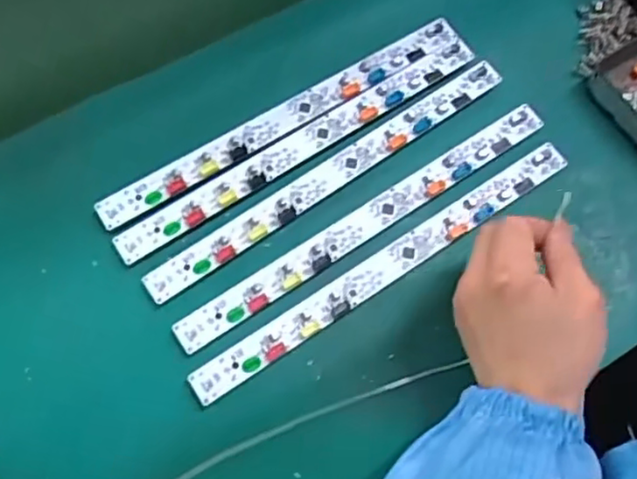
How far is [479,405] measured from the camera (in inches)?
13.85

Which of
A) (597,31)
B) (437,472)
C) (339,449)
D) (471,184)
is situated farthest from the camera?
(597,31)

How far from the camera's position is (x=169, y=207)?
1.443 feet

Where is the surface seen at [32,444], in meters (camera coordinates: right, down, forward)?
(-0.172, 0.123, 0.402)

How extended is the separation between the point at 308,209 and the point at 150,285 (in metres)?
0.115

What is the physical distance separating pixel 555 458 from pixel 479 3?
1.179ft

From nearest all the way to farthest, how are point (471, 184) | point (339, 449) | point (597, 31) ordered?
point (339, 449) → point (471, 184) → point (597, 31)

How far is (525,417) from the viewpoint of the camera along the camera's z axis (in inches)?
13.06

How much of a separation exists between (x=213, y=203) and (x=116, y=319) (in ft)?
0.317

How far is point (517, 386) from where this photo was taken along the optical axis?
1.118ft

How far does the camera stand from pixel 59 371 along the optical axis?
0.418 metres

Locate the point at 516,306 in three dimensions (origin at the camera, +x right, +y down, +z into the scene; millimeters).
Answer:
(100, 34, 334)

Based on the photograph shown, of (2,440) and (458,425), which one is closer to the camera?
(458,425)

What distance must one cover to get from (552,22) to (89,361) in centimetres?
43.1

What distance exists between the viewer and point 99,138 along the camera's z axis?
1.638ft

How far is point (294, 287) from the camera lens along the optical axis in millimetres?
424

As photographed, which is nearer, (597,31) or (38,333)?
(38,333)

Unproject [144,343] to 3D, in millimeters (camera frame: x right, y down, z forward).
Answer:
(-109, 65, 418)

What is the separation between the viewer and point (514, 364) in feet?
1.116

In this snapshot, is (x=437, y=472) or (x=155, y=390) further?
(x=155, y=390)

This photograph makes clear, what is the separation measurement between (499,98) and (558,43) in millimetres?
85

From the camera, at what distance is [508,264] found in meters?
0.343

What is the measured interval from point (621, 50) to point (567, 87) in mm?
45
